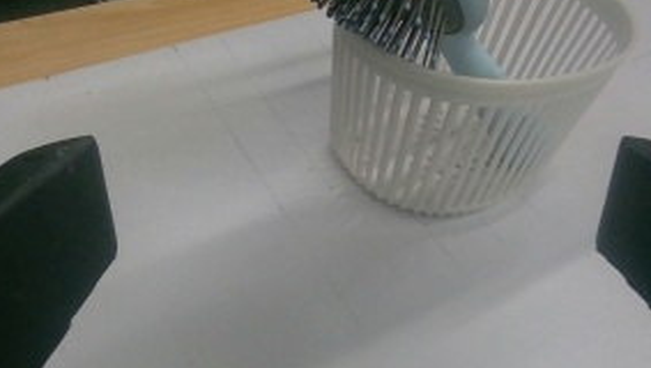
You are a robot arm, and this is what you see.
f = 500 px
far object the white slotted plastic basket at x=481, y=111 vs the spot at x=217, y=240 = spot at x=217, y=240
the spot at x=562, y=118/the spot at x=33, y=49 closer to camera = spot at x=562, y=118
est. distance the spot at x=364, y=339 to the white slotted plastic basket at x=481, y=111 (mm) = 107
